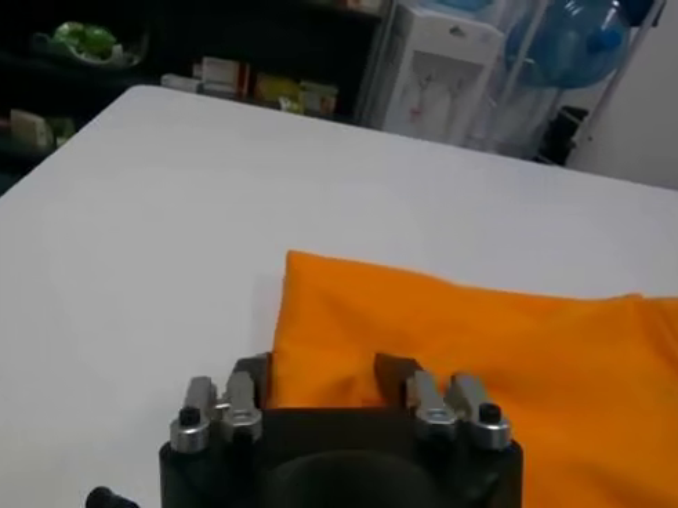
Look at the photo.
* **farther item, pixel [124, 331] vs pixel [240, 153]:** pixel [240, 153]
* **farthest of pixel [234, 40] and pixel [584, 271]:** pixel [234, 40]
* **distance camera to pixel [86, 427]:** 18.2 cm
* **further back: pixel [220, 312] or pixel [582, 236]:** pixel [582, 236]
